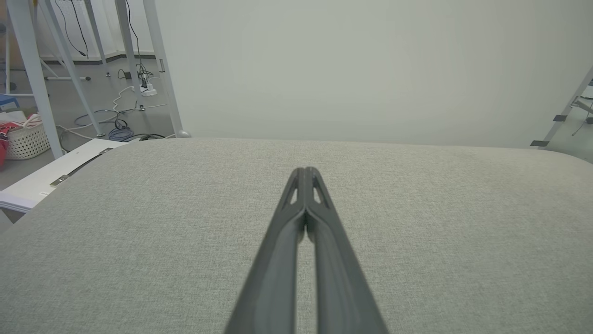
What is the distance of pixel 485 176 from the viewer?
371 millimetres

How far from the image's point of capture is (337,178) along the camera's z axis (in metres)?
0.34

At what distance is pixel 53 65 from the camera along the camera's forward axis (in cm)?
194.8

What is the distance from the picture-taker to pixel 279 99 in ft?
2.14

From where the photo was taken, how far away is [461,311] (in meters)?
0.20

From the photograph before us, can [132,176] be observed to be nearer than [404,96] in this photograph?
Yes

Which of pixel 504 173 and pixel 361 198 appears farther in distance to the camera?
pixel 504 173

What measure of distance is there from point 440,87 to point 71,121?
1.91 metres

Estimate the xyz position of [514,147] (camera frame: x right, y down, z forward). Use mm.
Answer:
(724, -37, 722)

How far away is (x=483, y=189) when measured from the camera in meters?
0.34

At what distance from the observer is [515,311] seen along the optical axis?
0.647 feet

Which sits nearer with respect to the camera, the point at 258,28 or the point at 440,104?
the point at 258,28

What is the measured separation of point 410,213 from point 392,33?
468 mm

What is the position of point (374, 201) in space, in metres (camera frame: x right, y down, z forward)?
(0.106, 0.057, 0.307)

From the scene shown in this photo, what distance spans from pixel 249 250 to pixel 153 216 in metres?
0.13

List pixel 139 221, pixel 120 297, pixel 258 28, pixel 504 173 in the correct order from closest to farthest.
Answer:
pixel 120 297, pixel 139 221, pixel 504 173, pixel 258 28

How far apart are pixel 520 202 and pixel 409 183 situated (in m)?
0.16

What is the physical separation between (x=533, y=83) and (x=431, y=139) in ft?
1.00

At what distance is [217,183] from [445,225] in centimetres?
30.8

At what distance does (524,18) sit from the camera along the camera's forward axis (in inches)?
20.37

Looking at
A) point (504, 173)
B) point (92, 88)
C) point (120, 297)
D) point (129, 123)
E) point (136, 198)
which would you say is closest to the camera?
point (120, 297)

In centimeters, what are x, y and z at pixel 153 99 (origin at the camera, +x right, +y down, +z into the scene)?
(-105.3, -44.1, 163.6)

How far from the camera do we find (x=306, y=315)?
0.19 meters
